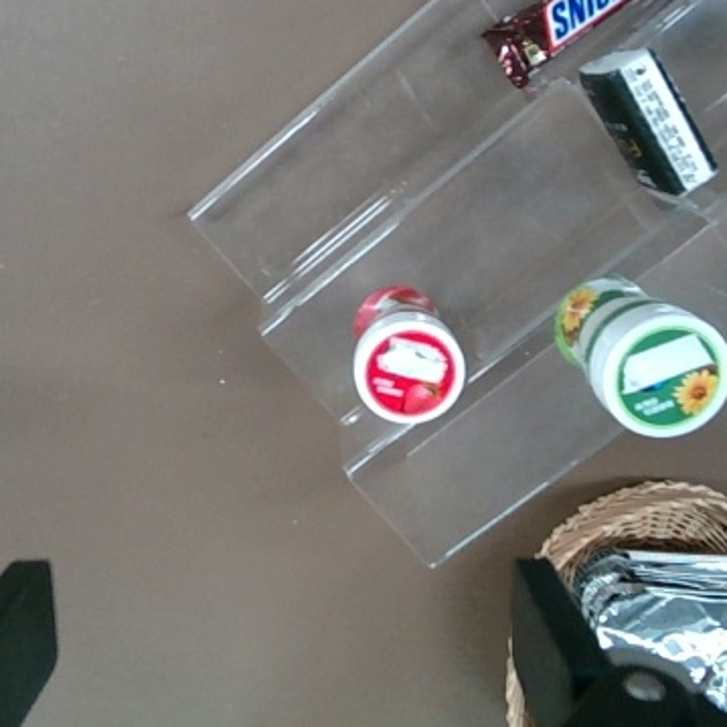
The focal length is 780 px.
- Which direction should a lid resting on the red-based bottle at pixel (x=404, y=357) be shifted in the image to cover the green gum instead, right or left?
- Right
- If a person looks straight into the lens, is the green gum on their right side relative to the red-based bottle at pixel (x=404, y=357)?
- No
